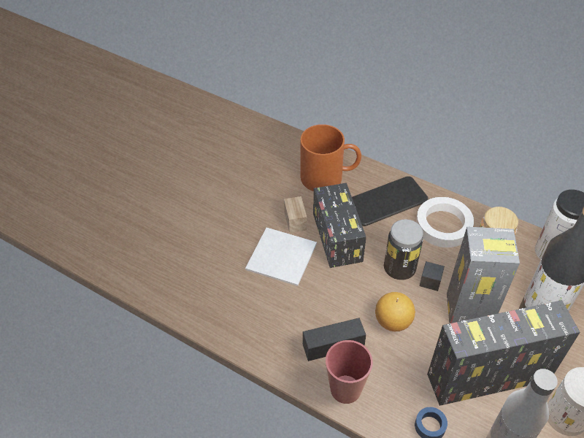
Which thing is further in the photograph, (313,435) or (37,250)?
(313,435)

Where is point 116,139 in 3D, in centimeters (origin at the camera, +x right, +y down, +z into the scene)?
(-39.1, -17.6, 151.2)

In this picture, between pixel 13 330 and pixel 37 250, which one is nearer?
pixel 37 250

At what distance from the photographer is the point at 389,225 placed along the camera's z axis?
4.427ft

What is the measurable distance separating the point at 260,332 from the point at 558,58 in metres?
2.14

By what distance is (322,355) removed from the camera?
1158 millimetres

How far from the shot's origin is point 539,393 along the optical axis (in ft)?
2.92

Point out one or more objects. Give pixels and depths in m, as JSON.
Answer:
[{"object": "phone", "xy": [388, 200], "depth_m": 1.380}, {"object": "jar", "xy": [403, 249], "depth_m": 1.191}]

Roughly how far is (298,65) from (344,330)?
1.81 metres

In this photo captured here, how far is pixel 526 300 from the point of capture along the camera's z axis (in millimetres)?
1173

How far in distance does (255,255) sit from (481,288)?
1.396 ft

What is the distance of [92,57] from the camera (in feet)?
5.59

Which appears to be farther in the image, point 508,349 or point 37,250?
point 37,250

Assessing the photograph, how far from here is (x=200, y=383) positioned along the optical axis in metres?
1.88

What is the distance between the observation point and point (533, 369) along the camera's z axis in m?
1.08

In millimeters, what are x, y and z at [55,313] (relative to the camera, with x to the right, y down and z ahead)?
(-706, 282, 2025)

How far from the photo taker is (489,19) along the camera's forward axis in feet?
9.70

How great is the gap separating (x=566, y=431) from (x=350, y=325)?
0.38 meters
